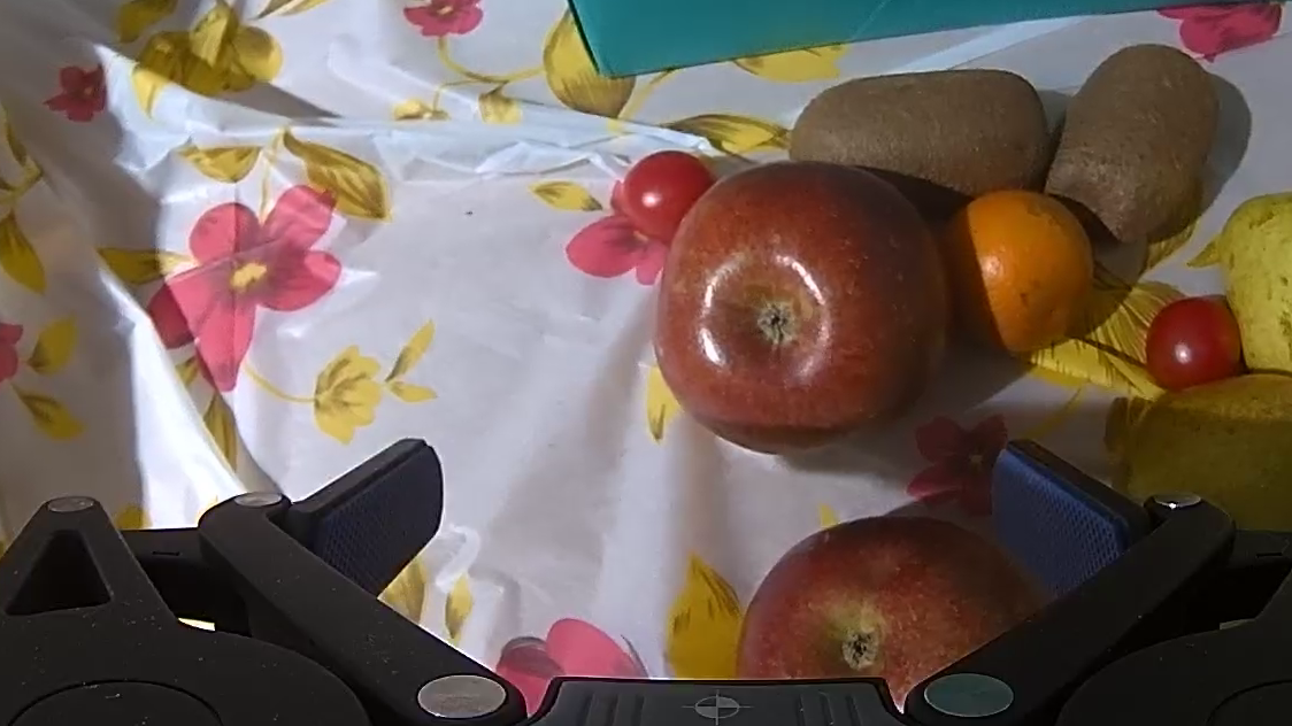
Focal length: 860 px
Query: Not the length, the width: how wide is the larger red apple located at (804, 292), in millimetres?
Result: 64 mm.
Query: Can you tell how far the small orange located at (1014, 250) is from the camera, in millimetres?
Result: 197 mm.
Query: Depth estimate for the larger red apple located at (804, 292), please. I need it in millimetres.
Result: 177 mm.
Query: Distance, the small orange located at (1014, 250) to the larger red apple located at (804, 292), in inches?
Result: 2.3 in.
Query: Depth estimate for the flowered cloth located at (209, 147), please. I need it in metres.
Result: 0.267 m.
